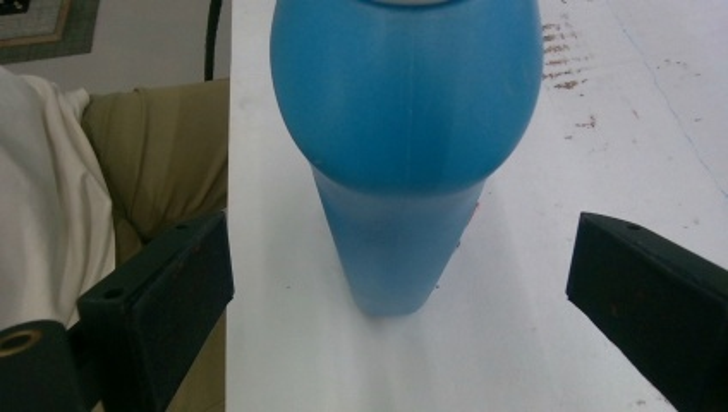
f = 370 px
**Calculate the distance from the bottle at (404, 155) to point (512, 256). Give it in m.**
About 0.176 m.

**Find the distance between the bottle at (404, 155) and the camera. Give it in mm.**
About 63 mm.

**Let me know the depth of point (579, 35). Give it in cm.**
About 28.1 cm.

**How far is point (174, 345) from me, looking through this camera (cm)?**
About 6.8 cm.

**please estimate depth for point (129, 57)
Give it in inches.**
About 47.3 in.

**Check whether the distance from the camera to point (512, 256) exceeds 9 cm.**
Yes.

